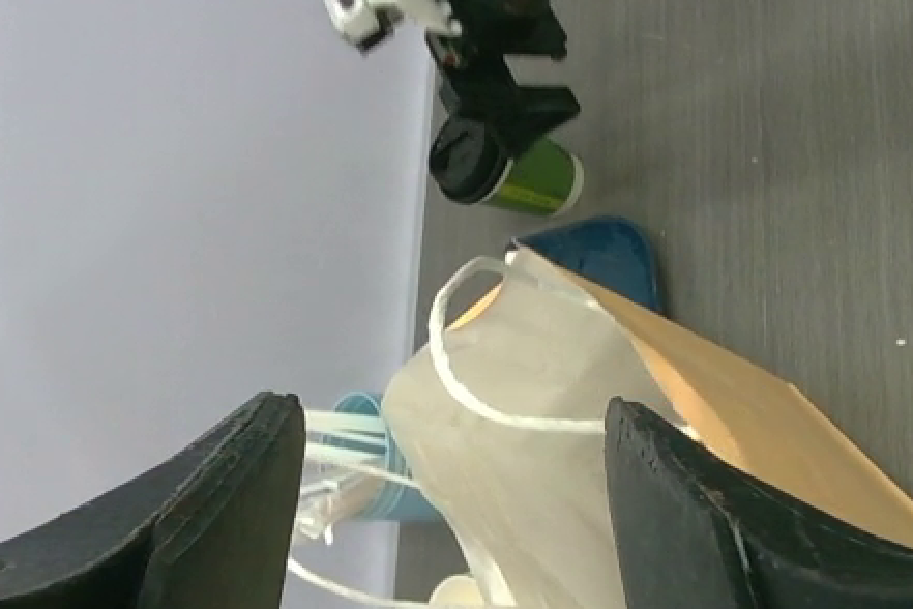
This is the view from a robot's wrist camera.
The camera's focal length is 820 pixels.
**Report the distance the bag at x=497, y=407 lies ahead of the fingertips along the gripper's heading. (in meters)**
Something like 0.164 meters.

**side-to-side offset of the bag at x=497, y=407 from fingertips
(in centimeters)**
About 2.0 centimeters right.

